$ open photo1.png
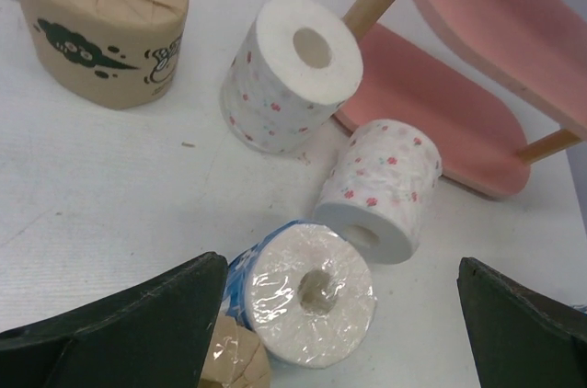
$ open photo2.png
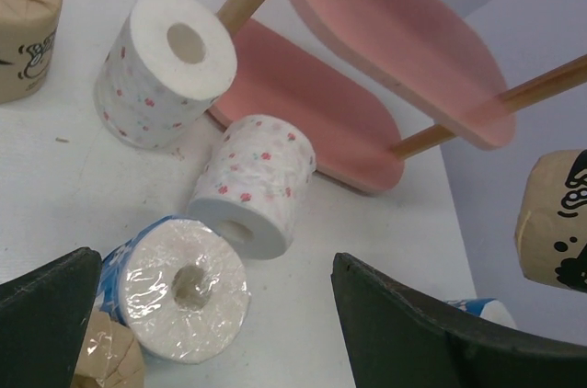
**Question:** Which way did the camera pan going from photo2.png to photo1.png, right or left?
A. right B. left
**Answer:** B. left

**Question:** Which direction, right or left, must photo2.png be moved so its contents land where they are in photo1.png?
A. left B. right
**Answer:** B. right

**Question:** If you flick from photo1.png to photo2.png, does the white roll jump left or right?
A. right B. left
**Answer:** B. left

